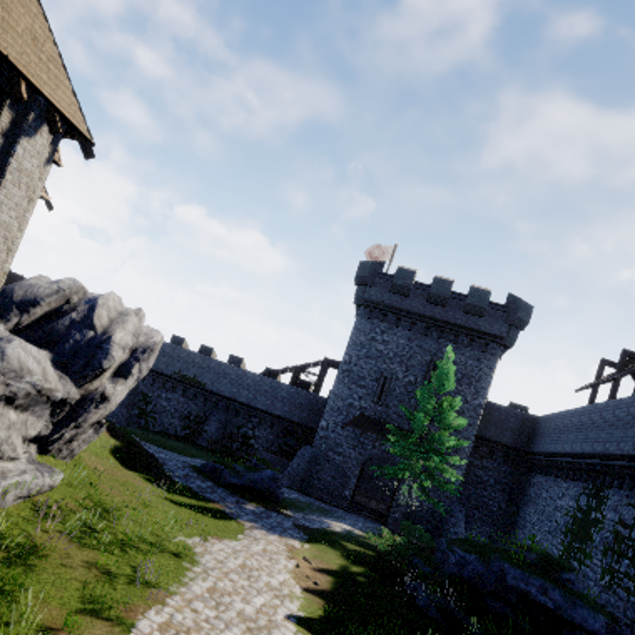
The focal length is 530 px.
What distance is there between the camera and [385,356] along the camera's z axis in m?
38.3

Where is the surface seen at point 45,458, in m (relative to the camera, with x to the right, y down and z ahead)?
(-7.86, 4.11, 14.42)

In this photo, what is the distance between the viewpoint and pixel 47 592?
29.3 ft

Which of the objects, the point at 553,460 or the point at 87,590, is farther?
the point at 553,460

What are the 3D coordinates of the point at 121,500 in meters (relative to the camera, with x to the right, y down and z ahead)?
(-6.20, 5.78, 15.87)

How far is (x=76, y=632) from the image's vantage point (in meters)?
8.29

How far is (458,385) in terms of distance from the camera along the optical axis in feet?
122

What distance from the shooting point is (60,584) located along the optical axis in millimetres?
9397

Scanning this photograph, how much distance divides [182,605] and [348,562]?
37.4ft

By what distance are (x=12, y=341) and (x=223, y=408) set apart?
3233cm

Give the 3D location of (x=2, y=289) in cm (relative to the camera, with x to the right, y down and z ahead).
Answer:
(-874, -72, 1393)

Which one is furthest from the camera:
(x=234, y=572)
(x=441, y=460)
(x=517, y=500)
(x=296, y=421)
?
(x=296, y=421)

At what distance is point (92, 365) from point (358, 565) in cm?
1337

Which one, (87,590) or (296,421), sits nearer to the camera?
(87,590)

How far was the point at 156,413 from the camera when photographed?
142 feet

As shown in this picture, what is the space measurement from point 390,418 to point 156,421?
1935 cm

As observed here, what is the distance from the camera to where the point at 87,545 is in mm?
11482

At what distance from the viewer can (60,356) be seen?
14.3m

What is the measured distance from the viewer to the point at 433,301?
3795 centimetres

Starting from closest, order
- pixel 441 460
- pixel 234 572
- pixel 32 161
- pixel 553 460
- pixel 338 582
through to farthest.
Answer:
1. pixel 32 161
2. pixel 234 572
3. pixel 338 582
4. pixel 441 460
5. pixel 553 460

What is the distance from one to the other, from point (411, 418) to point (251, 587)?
17265mm

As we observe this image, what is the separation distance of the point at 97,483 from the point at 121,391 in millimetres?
3124

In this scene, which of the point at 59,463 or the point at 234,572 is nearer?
the point at 234,572
